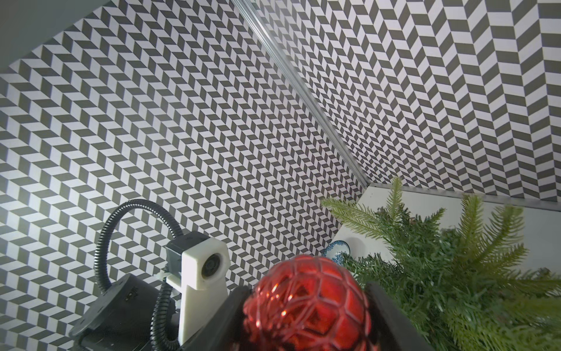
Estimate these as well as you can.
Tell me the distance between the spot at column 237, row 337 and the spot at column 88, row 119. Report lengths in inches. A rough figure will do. 26 inches.
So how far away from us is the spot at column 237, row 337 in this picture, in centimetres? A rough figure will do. 8 centimetres.
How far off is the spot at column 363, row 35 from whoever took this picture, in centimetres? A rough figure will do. 46 centimetres.
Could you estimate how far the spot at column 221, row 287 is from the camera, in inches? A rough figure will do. 8 inches.
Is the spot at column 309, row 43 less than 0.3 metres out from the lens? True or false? False.
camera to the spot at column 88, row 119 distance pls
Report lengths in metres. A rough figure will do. 0.49 metres.
